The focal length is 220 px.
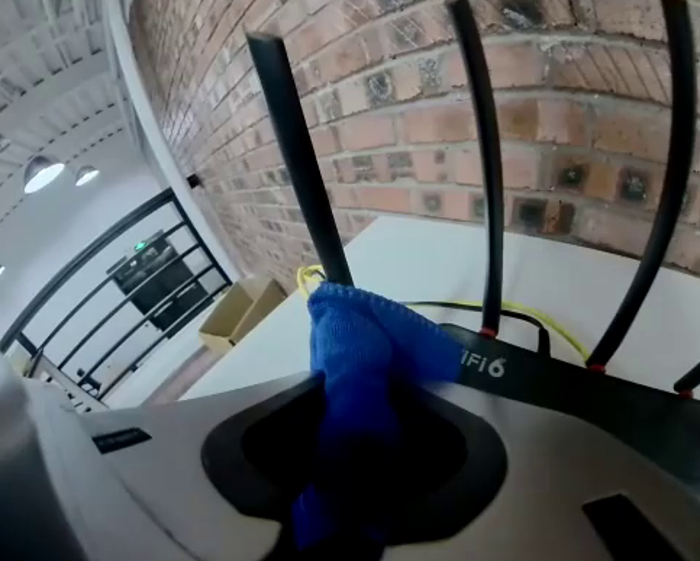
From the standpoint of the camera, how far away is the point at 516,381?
0.110 metres

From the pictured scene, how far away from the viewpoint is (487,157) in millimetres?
81

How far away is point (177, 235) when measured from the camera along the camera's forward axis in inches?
50.64

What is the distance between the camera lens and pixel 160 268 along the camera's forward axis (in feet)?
4.154

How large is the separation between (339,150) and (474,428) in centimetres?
45.0

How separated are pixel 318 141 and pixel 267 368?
0.427 meters

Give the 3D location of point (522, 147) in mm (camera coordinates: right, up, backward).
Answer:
(210, 159, -192)

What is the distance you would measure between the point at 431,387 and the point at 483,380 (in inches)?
2.42

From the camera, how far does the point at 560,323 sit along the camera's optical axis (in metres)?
0.162

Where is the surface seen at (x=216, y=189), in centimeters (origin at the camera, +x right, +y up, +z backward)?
(-76.1, 50.2, -107.2)

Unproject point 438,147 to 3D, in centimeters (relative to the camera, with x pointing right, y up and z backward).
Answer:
(12.6, 19.0, -26.6)

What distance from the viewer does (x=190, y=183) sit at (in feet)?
4.014

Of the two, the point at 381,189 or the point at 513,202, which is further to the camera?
the point at 381,189

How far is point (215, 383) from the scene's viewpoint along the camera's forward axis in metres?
0.235

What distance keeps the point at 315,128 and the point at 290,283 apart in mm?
905

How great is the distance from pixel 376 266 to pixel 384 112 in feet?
0.786

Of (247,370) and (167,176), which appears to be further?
(167,176)

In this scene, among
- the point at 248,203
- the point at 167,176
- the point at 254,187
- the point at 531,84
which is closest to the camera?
the point at 531,84

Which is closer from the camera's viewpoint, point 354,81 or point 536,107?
point 536,107

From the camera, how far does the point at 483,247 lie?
0.271 metres

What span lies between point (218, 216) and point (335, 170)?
1399 millimetres

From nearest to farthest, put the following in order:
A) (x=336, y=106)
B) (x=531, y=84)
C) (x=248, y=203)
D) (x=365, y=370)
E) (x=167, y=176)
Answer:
1. (x=365, y=370)
2. (x=531, y=84)
3. (x=336, y=106)
4. (x=248, y=203)
5. (x=167, y=176)

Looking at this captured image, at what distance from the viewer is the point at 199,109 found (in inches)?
25.38
